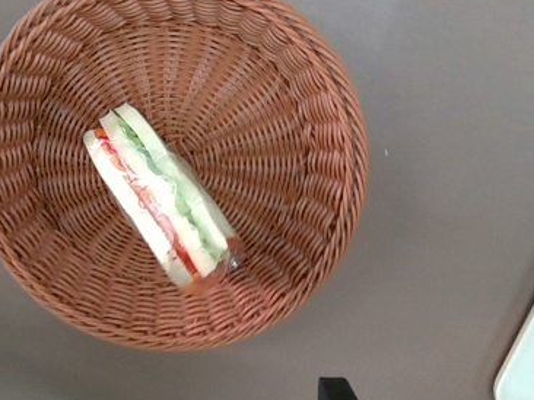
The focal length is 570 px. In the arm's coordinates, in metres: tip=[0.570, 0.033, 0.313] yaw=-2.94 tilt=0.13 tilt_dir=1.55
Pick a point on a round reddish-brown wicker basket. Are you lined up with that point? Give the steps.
Round reddish-brown wicker basket: pixel (245, 91)
Going straight down, the gripper lands at: (182, 137)
Gap right in the image ~ 0.050 m
Gap up in the image ~ 0.036 m
Image right, in the arm's axes = (cos(yaw), sin(yaw)) = (cos(-2.94), sin(-2.94)) = (-0.980, -0.200)
Image up, in the arm's axes = (-sin(yaw), cos(yaw)) = (0.200, -0.980)
Move = gap right * image right + gap up * image up = 0.050 * (-0.980, -0.200) + 0.036 * (0.200, -0.980) = (-0.042, -0.045) m
Target = tip + move = (0.570, 0.033) + (-0.042, -0.045) = (0.528, -0.012) m
Length of the move = sqrt((-0.042)**2 + (-0.045)**2) = 0.062 m
Lined up (within 0.02 m)? 0.062 >= 0.02, so no
